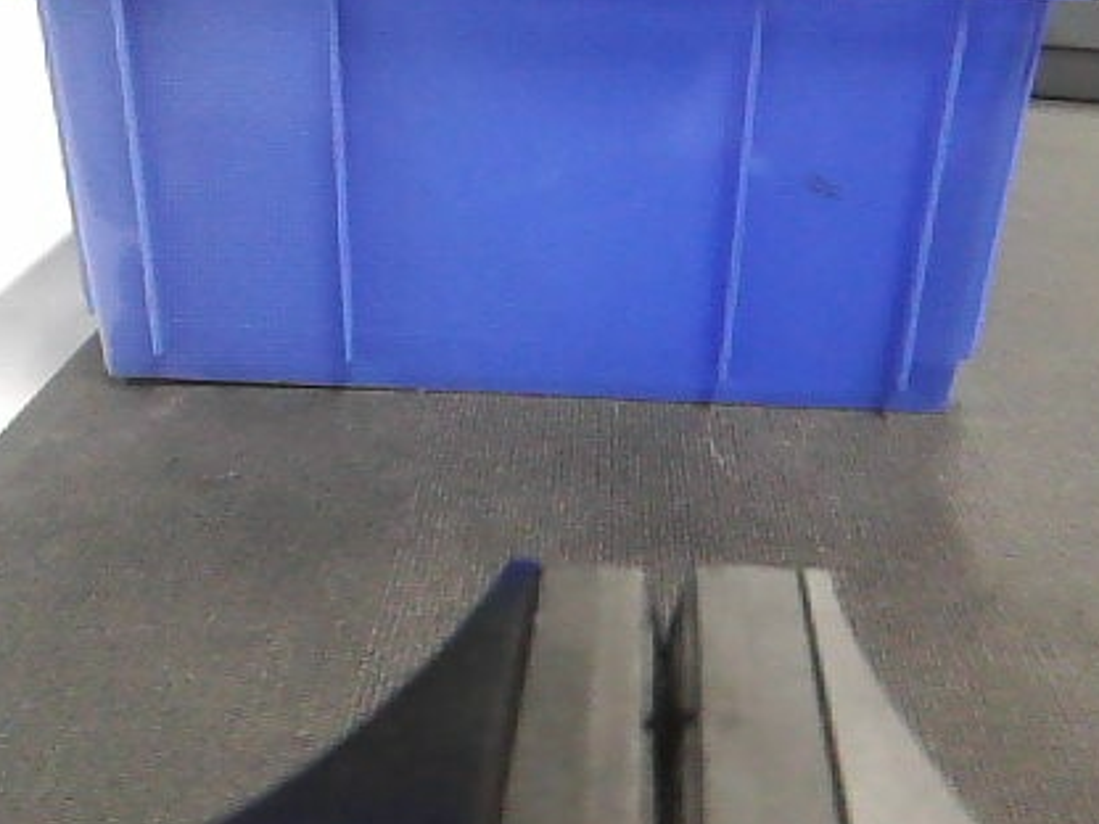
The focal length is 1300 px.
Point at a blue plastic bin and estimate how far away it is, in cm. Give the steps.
Location: (537, 167)
Edges: (53, 93), (1022, 134)
Span in the image = √((1022 - 53)² + (134 - 93)²) = 970 px
Actual span ≈ 32.3 cm
Distance = focal length × actual span / span in the image = 1300 × 32.3 / 970 = 43.3 cm
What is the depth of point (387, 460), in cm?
43.0
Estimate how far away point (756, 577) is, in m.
0.113
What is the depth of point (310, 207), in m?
0.438
